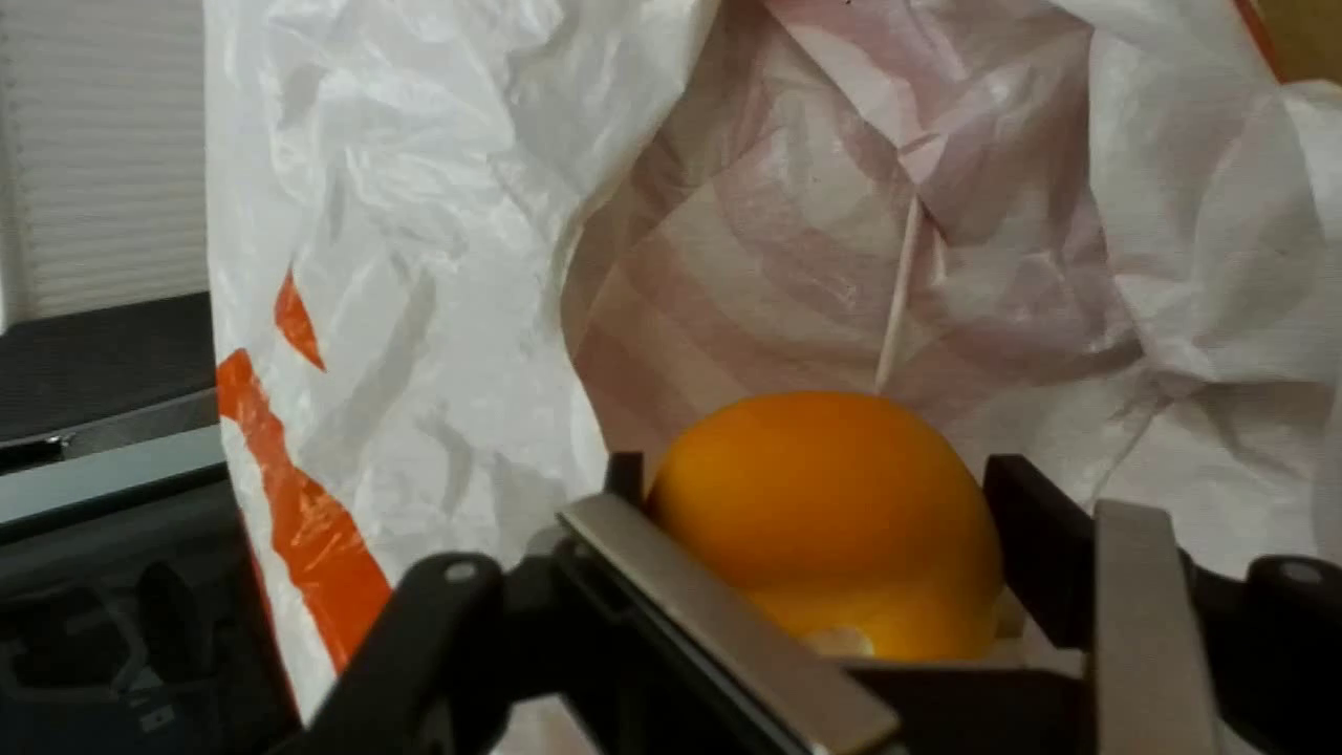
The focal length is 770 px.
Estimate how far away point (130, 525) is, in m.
2.06
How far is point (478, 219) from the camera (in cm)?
16.0
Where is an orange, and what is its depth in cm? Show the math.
Location: (818, 494)
Endpoints: (653, 483), (999, 550)
Size in the image = √((999 - 653)² + (550 - 483)²) = 352 px
True size ≈ 6.2 cm
Distance = focal length · true size / size in the image = 770 · 6.2 / 352 = 13.6 cm
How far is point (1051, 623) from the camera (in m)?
0.14
